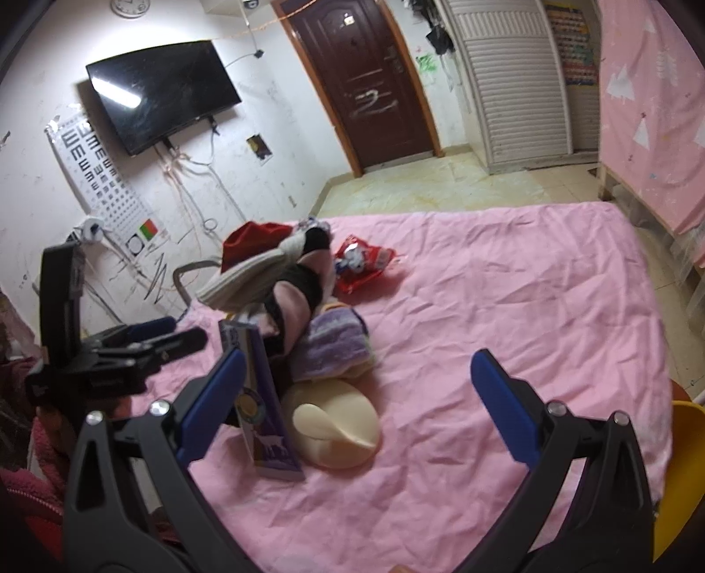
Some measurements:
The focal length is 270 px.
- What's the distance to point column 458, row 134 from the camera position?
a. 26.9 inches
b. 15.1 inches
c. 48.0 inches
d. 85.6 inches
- d
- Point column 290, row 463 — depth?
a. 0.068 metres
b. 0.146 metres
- b
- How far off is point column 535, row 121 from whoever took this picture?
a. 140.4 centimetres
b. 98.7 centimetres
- a
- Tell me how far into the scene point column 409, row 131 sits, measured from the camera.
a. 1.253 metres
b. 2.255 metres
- b
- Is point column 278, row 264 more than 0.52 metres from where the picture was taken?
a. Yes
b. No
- b
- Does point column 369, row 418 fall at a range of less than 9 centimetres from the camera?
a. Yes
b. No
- b
